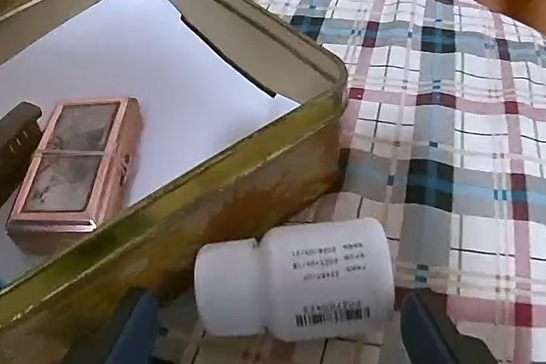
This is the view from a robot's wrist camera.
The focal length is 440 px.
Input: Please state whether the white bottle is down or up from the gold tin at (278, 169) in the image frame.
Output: Down
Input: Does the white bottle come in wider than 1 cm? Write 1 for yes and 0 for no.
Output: 1
